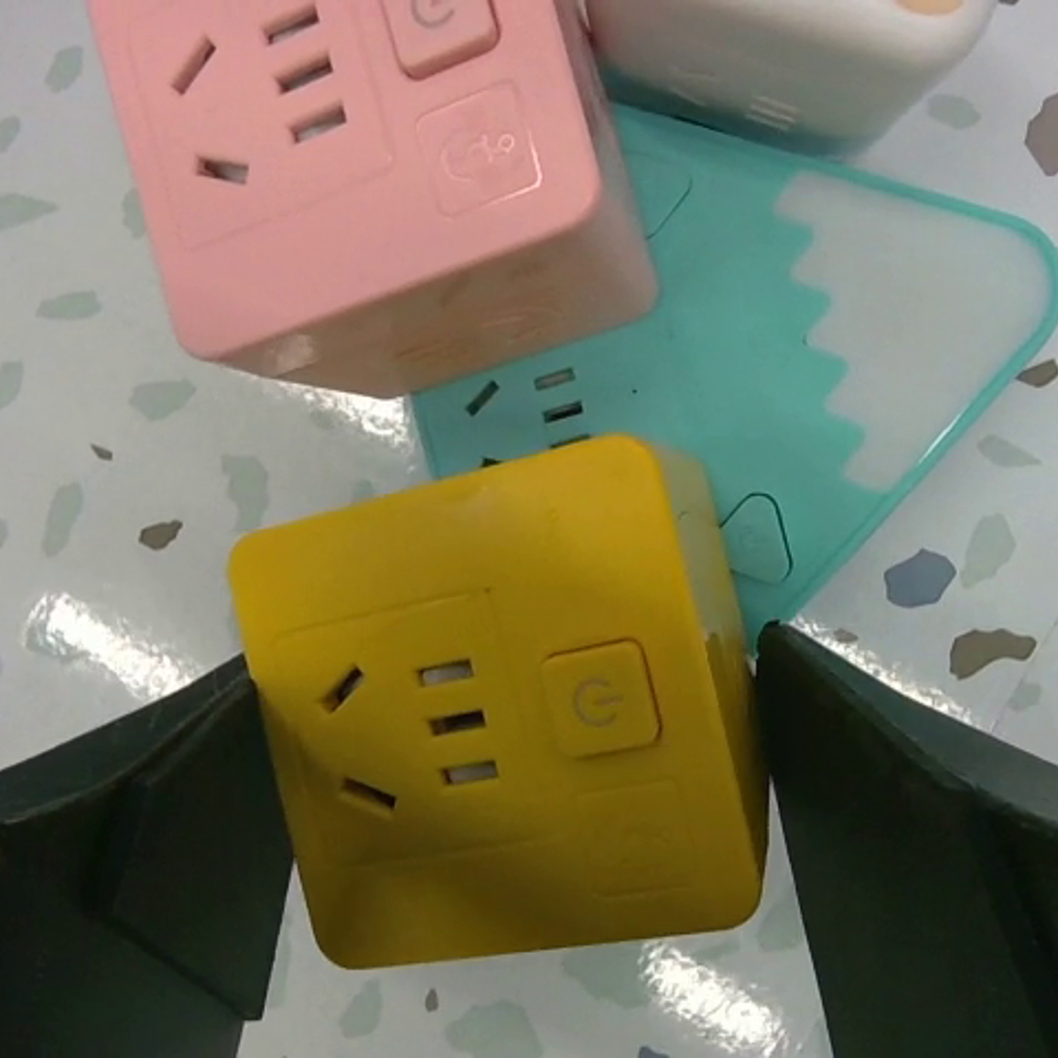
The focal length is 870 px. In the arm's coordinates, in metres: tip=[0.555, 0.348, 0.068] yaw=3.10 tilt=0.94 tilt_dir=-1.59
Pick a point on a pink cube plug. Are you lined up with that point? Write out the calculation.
Pink cube plug: at (358, 155)
Spot straight below the gripper: (540, 646)
Offset right in the picture ≈ -0.020 m
Offset up in the picture ≈ 0.061 m
Picture right, in the arm's axes = (cos(yaw), sin(yaw)) = (cos(3.10), sin(3.10)) = (-0.999, 0.042)
Picture up, in the arm's axes = (-sin(yaw), cos(yaw)) = (-0.042, -0.999)
Move = offset right × picture right + offset up × picture up = -0.020 × (-0.999, 0.042) + 0.061 × (-0.042, -0.999) = (0.017, -0.062) m
Target = tip + move = (0.555, 0.348) + (0.017, -0.062) = (0.572, 0.286) m
Distance to move = √(0.017² + (-0.062)²) = 0.064 m
Lined up (within 0.02 m)? 0.064 ≥ 0.02, so no
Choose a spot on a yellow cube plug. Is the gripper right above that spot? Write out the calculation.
Yellow cube plug: at (512, 730)
Spot straight below the gripper: (540, 646)
Offset right in the picture ≈ -0.001 m
Offset up in the picture ≈ -0.007 m
Picture right, in the arm's axes = (cos(yaw), sin(yaw)) = (cos(3.10), sin(3.10)) = (-0.999, 0.042)
Picture up, in the arm's axes = (-sin(yaw), cos(yaw)) = (-0.042, -0.999)
Move = offset right × picture right + offset up × picture up = -0.001 × (-0.999, 0.042) + (-0.007) × (-0.042, -0.999) = (0.001, 0.007) m
Target = tip + move = (0.555, 0.348) + (0.001, 0.007) = (0.556, 0.355) m
Distance to move = √(0.001² + 0.007²) = 0.007 m
Lined up (within 0.02 m)? 0.007 < 0.02, so yes
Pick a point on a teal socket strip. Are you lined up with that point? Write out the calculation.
Teal socket strip: at (862, 375)
Spot straight below the gripper: (540, 646)
Offset right in the picture ≈ 0.055 m
Offset up in the picture ≈ 0.046 m
Picture right, in the arm's axes = (cos(yaw), sin(yaw)) = (cos(3.10), sin(3.10)) = (-0.999, 0.042)
Picture up, in the arm's axes = (-sin(yaw), cos(yaw)) = (-0.042, -0.999)
Move = offset right × picture right + offset up × picture up = 0.055 × (-0.999, 0.042) + 0.046 × (-0.042, -0.999) = (-0.057, -0.044) m
Target = tip + move = (0.555, 0.348) + (-0.057, -0.044) = (0.498, 0.304) m
Distance to move = √((-0.057)² + (-0.044)²) = 0.072 m
Lined up (within 0.02 m)? 0.072 ≥ 0.02, so no
